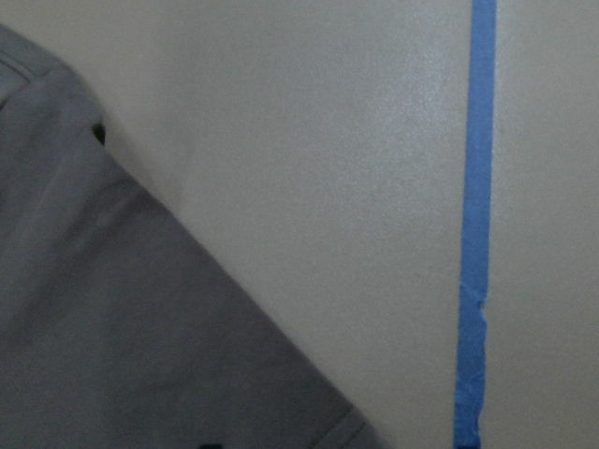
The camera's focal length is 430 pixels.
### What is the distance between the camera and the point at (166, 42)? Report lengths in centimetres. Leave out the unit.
19

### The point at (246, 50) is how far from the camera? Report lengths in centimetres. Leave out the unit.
19

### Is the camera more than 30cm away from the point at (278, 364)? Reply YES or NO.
NO

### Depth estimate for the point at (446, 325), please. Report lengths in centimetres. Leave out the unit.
16

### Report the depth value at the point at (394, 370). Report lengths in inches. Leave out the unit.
6

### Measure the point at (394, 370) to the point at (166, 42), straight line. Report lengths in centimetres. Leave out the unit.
17

